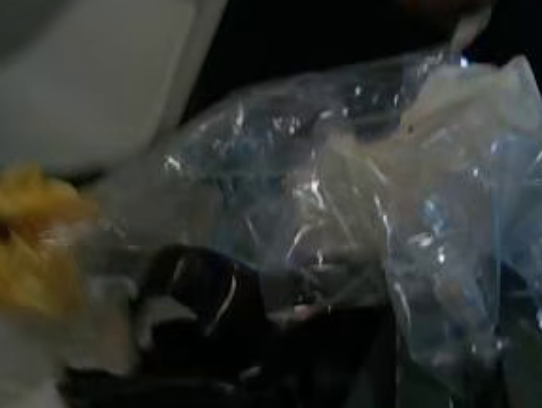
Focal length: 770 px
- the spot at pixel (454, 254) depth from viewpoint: 9.0 cm.
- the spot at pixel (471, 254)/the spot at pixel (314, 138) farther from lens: The spot at pixel (314, 138).
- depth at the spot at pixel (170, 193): 13.5 cm.
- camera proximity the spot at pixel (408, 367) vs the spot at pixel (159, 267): The spot at pixel (408, 367).
